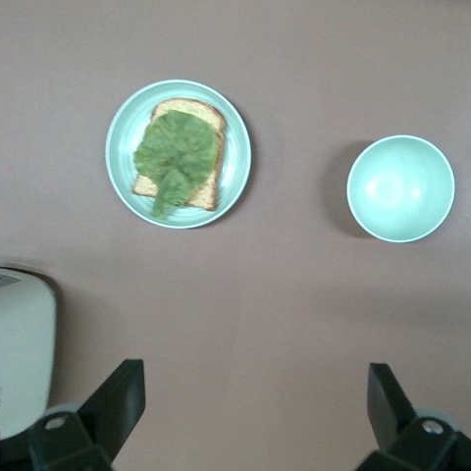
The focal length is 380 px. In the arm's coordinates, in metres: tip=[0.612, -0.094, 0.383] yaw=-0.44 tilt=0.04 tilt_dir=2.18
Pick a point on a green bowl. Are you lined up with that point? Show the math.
Green bowl: pixel (400, 181)
Where the gripper would land: (283, 264)
Offset right in the image ≈ 0.163 m
Offset up in the image ≈ 0.114 m
Image right, in the arm's axes = (cos(yaw), sin(yaw)) = (cos(-0.44), sin(-0.44)) = (0.905, -0.426)
Image up, in the arm's axes = (-sin(yaw), cos(yaw)) = (0.426, 0.905)
Move = offset right × image right + offset up × image up = 0.163 × (0.905, -0.426) + 0.114 × (0.426, 0.905) = (0.196, 0.034) m
Target = tip + move = (0.612, -0.094) + (0.196, 0.034) = (0.808, -0.060) m
Length of the move = √(0.196² + 0.034²) = 0.199 m
Lined up (within 0.02 m)? 0.199 ≥ 0.02, so no
